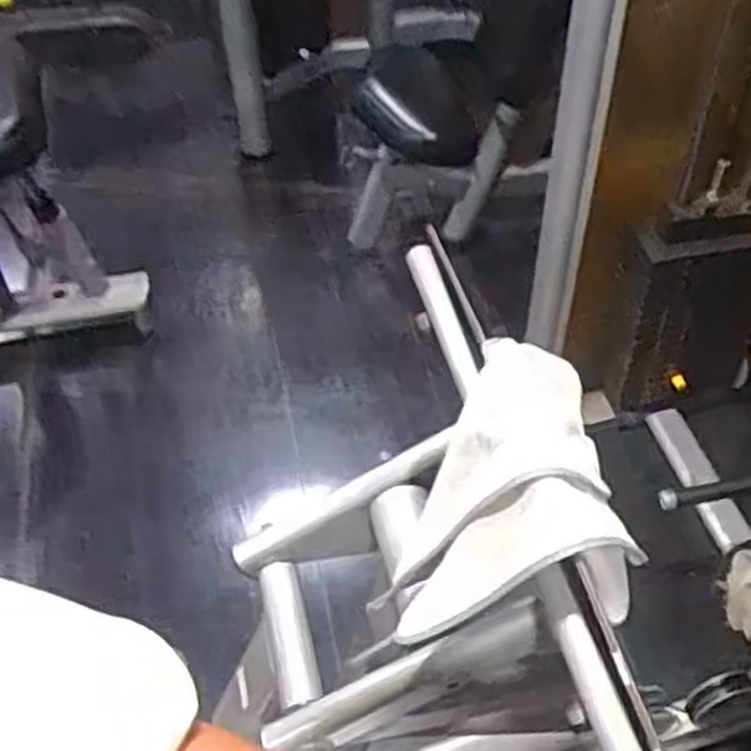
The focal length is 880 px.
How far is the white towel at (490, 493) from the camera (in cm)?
69.5
